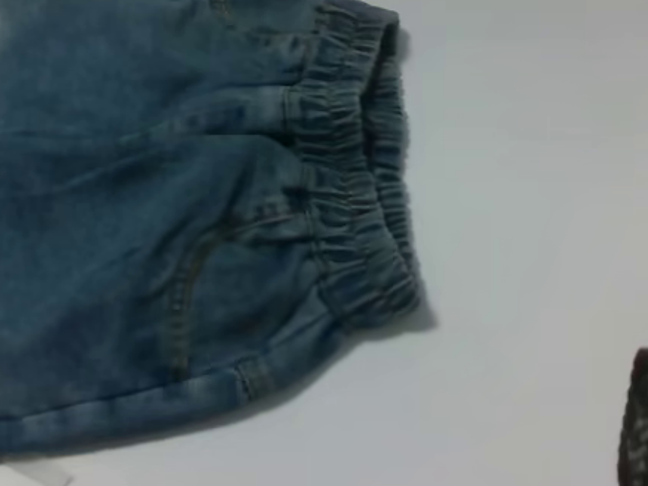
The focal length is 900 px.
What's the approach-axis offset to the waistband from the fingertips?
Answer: 13.3in
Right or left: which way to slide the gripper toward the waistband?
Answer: right
